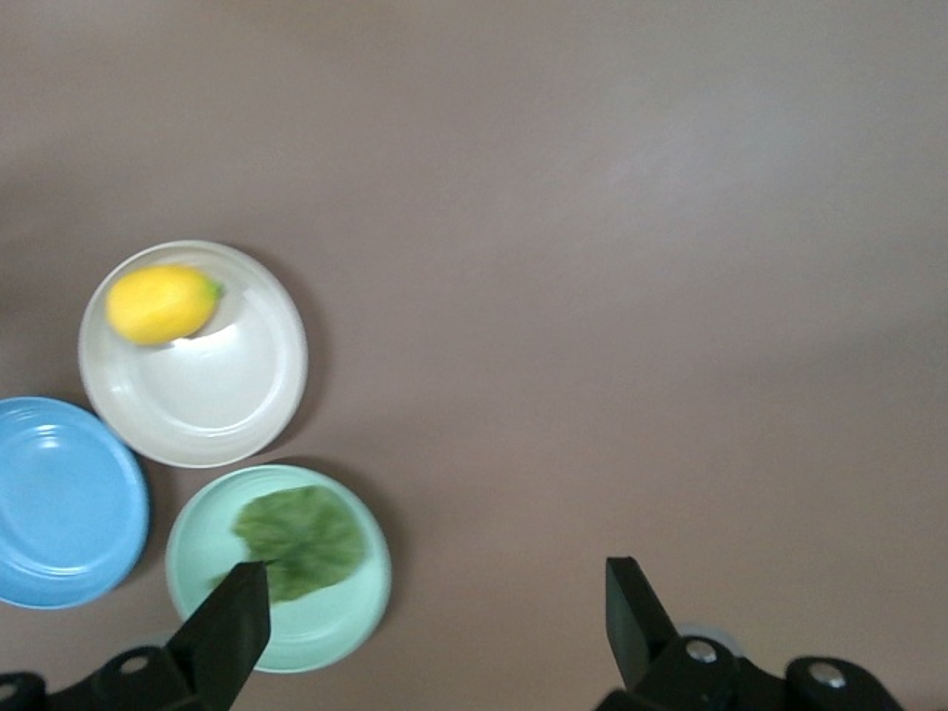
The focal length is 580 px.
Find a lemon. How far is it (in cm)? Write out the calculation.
Pixel: (159, 302)
Opposite edges: (158, 266), (170, 339)
Apparent size = √((170 − 158)² + (339 − 266)²) = 74 px
Real size ≈ 6.0 cm
Distance from the camera = focal length × real size ÷ apparent size = 580 × 6.0 ÷ 74 = 47.0 cm
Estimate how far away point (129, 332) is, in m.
0.465
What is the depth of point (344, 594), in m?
0.525
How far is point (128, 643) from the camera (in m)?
0.554
